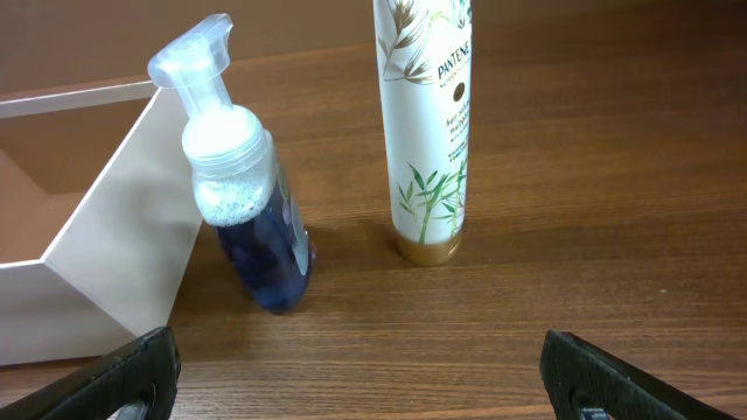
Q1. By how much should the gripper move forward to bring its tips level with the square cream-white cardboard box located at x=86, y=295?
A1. 9.0 cm

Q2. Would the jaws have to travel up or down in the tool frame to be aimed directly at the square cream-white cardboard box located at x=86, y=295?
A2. down

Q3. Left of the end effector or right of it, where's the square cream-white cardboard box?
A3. left

